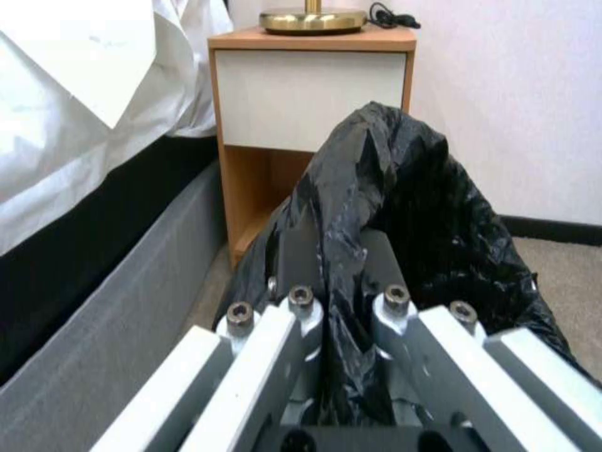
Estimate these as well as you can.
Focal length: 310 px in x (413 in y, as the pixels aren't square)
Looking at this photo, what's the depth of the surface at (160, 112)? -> It's roughly 495 millimeters from the lens.
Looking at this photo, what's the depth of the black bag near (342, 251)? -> It's roughly 105 millimeters from the lens.
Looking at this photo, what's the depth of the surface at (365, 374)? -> It's roughly 86 millimeters from the lens.
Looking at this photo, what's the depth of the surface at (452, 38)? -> It's roughly 791 millimeters from the lens.
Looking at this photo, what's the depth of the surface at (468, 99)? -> It's roughly 835 millimeters from the lens.
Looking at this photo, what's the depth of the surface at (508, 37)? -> It's roughly 760 millimeters from the lens.
